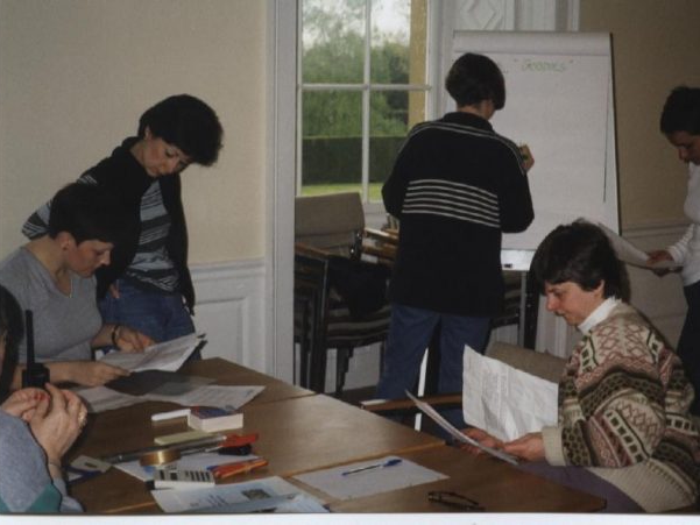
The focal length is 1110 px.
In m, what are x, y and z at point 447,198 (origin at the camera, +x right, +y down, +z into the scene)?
(0.32, -0.21, 3.62)

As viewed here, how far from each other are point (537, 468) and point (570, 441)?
20 cm

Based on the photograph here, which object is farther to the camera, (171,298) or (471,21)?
(471,21)

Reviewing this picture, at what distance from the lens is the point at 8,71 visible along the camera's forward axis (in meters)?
3.49

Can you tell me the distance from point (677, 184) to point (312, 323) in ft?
6.25

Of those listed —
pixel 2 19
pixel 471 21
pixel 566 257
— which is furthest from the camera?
pixel 471 21

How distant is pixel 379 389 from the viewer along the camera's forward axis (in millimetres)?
3939

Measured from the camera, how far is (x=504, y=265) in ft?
14.7

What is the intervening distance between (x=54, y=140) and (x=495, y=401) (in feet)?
5.81

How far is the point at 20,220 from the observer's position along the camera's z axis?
11.7 ft

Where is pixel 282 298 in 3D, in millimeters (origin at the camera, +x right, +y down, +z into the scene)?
(-253, 135, 4178)

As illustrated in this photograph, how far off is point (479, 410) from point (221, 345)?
5.19 feet

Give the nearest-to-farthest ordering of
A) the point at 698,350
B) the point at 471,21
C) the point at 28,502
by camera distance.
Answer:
1. the point at 28,502
2. the point at 698,350
3. the point at 471,21

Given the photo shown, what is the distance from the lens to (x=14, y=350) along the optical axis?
246 cm

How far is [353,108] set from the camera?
4902 millimetres

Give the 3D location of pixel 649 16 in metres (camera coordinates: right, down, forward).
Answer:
(1.33, -1.09, 4.94)

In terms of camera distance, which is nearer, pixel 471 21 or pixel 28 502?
pixel 28 502

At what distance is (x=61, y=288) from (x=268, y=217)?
1.17 m

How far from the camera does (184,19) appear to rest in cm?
381

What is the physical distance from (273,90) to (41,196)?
92cm

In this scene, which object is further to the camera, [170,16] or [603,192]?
[603,192]

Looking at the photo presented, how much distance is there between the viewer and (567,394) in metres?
2.52

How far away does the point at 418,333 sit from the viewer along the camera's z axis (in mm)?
3780
